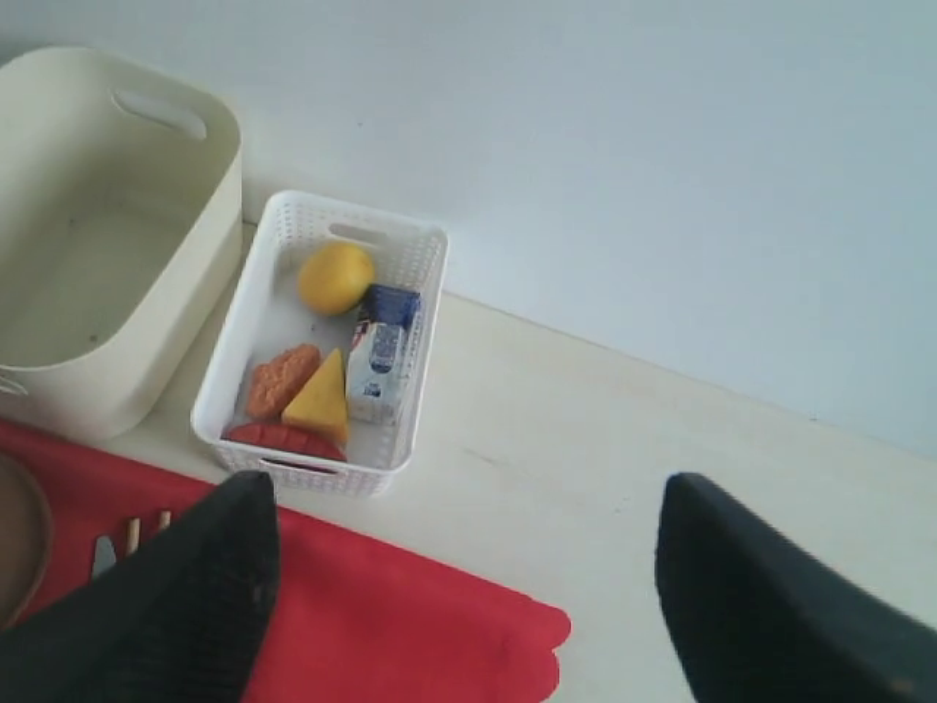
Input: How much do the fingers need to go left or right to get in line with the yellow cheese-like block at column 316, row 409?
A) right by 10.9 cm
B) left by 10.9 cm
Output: B) left by 10.9 cm
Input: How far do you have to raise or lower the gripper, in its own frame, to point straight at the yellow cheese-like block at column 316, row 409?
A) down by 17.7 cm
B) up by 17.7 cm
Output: A) down by 17.7 cm
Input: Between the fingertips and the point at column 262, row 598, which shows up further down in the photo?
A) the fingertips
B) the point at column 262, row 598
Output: B) the point at column 262, row 598
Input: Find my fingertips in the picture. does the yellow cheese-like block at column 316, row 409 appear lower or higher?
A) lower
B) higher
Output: B) higher
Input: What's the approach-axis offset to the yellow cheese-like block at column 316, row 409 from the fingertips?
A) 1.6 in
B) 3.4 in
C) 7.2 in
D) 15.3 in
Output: D) 15.3 in
